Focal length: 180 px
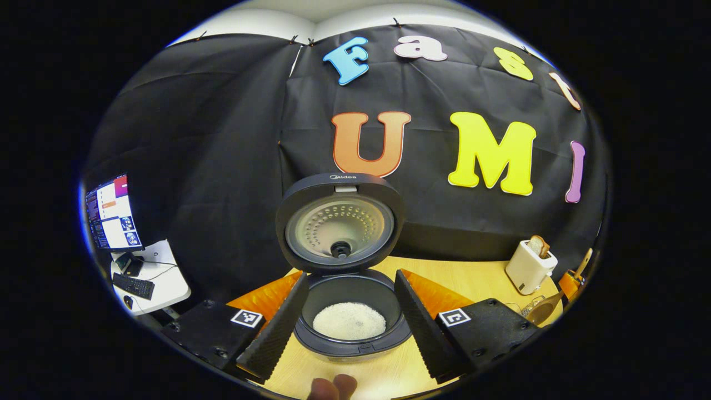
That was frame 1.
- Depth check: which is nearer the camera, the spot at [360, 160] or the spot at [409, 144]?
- The spot at [409, 144]
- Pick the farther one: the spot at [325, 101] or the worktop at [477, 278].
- The spot at [325, 101]
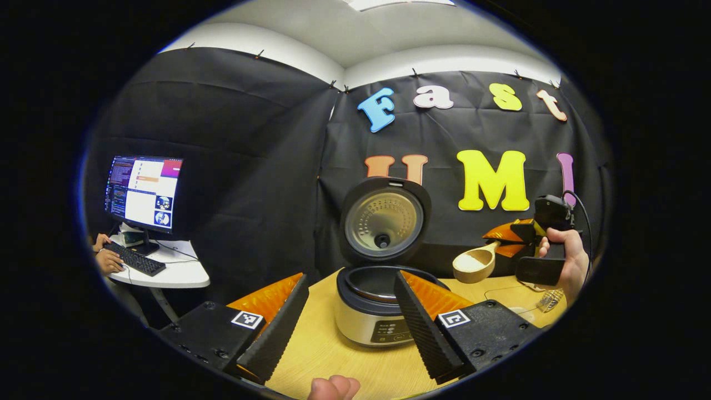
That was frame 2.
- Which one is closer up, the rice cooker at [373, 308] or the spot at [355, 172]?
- The rice cooker at [373, 308]
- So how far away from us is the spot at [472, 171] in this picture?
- 0.615 meters
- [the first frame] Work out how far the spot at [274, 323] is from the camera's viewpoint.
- 0.066 meters
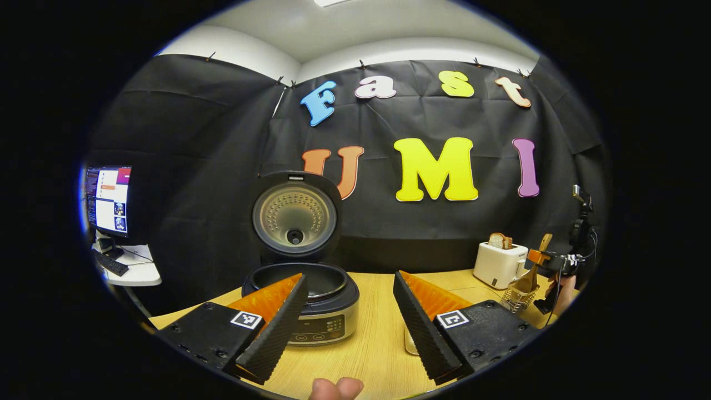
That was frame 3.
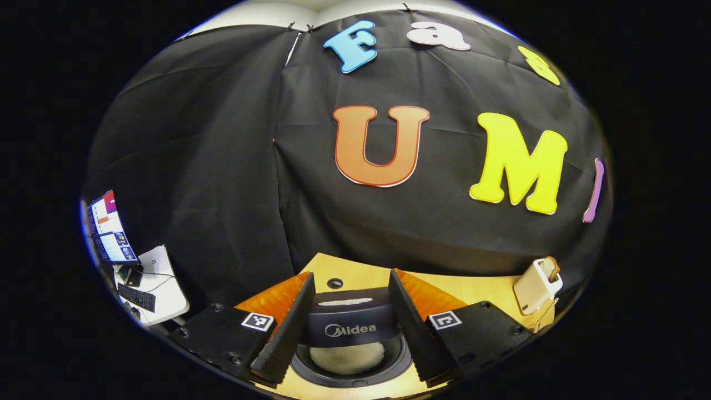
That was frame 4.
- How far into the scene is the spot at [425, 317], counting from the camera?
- 0.071 meters
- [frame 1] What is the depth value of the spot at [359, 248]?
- 0.353 meters
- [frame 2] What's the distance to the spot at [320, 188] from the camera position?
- 1.003 meters
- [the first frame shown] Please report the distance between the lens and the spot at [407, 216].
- 0.620 meters
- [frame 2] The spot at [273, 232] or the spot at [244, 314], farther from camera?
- The spot at [273, 232]
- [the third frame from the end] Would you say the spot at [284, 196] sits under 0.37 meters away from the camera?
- No
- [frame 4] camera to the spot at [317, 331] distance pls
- 0.095 meters
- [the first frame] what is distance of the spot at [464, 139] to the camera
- 0.467 meters
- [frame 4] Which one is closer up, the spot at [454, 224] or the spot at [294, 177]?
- The spot at [454, 224]
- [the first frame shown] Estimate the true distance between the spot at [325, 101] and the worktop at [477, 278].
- 1.069 meters
